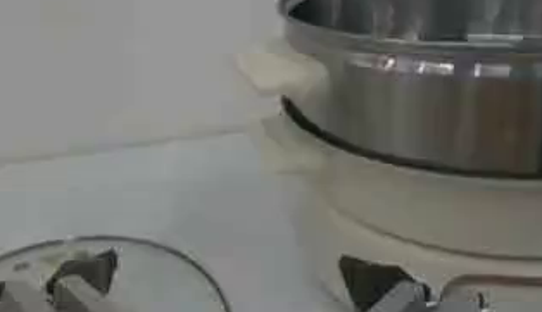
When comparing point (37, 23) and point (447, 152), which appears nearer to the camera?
point (447, 152)

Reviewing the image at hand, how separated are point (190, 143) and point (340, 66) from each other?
0.421 metres

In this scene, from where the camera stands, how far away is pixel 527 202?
0.323 m

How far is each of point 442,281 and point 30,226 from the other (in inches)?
16.47

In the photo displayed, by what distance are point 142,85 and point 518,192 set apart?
497mm

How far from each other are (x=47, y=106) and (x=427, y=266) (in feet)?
1.710

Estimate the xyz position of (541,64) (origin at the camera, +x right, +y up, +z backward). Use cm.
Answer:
(12.8, 4.4, -28.7)

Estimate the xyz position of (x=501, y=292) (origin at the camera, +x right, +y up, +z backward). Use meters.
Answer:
(0.133, -0.079, -0.356)

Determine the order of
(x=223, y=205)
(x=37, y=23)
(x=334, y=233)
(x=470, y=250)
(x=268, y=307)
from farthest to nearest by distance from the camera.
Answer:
(x=37, y=23), (x=223, y=205), (x=268, y=307), (x=334, y=233), (x=470, y=250)

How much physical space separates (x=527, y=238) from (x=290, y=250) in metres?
0.222

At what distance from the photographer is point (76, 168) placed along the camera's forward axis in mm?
694

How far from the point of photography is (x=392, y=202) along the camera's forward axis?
358 mm

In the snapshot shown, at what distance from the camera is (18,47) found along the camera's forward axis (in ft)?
2.163

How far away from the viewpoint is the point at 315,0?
470 millimetres

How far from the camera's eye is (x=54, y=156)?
0.729m

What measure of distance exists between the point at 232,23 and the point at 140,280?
0.341 meters

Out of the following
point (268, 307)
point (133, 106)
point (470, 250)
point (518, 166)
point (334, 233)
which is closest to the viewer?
point (518, 166)

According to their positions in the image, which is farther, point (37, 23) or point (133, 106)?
point (133, 106)

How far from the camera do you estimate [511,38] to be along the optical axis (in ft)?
1.715

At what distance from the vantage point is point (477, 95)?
0.298 metres

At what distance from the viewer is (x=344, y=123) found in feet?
1.153

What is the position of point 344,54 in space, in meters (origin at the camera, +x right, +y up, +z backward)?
(0.041, 0.058, -0.328)

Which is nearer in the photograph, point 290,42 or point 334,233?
point 290,42
